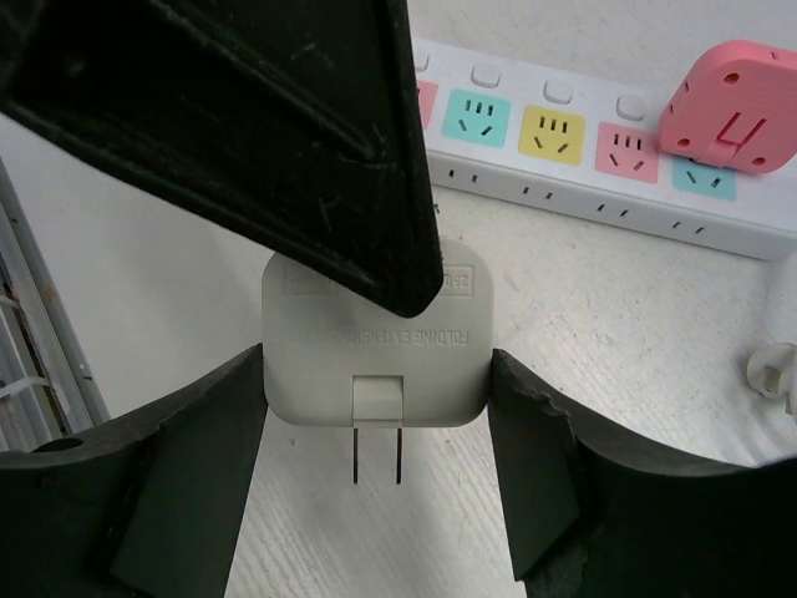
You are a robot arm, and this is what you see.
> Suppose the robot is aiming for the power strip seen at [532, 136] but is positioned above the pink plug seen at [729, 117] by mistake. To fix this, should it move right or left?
left
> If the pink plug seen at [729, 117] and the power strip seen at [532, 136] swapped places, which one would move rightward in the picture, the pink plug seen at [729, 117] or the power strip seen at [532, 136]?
the power strip
